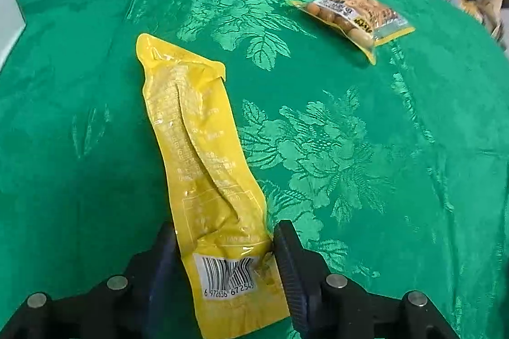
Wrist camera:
The yellow packet at column 215, row 194 is where the green cloth at column 408, row 168 has to end up. Which way does it move, left or right? Answer: Left
Is the yellow packet at column 215, row 194 too wide for gripper fingers that max out at 80mm? Reply YES or NO. Answer: NO
